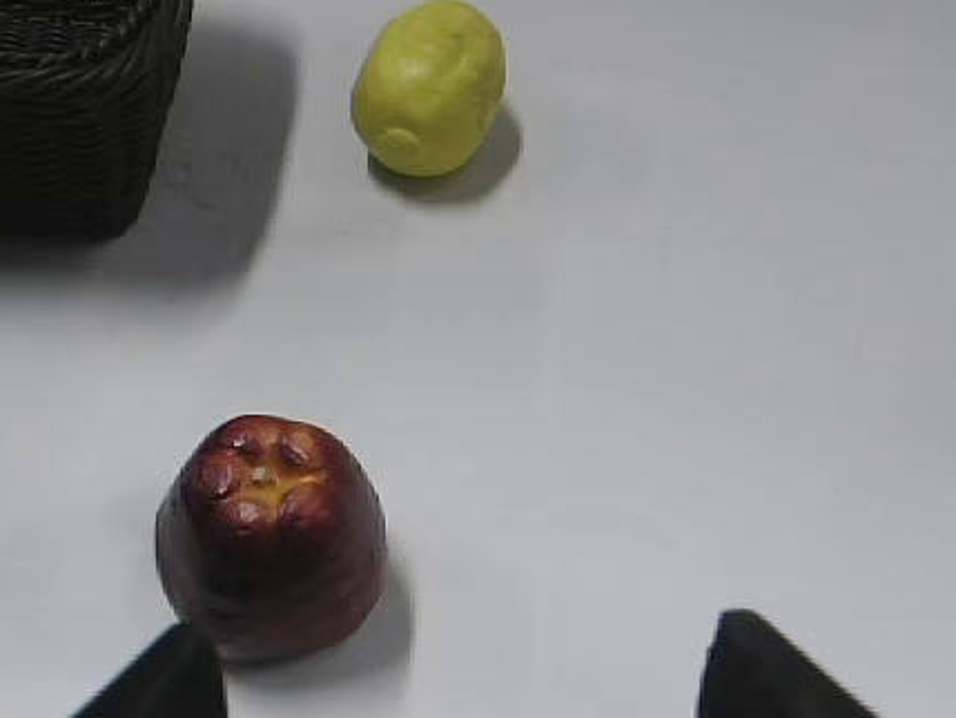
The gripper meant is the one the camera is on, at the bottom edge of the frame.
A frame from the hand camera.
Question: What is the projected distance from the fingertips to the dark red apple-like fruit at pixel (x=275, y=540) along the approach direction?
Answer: 7.4 inches.

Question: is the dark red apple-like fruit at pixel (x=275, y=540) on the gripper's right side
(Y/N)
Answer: N.

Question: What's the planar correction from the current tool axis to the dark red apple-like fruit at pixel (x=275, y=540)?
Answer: 2.1 inches to the left, 3.0 inches down.

